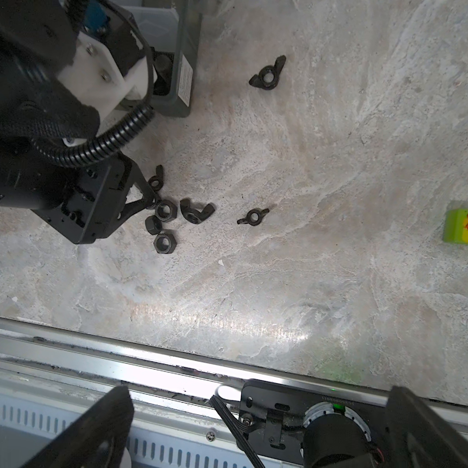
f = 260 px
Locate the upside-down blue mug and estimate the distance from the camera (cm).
I can't spot any upside-down blue mug.

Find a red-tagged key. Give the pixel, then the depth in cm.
I can't find the red-tagged key in this picture.

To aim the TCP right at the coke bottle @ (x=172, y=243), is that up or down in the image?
I can't tell, because I don't see any coke bottle.

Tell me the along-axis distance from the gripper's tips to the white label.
Estimated 24.2cm.

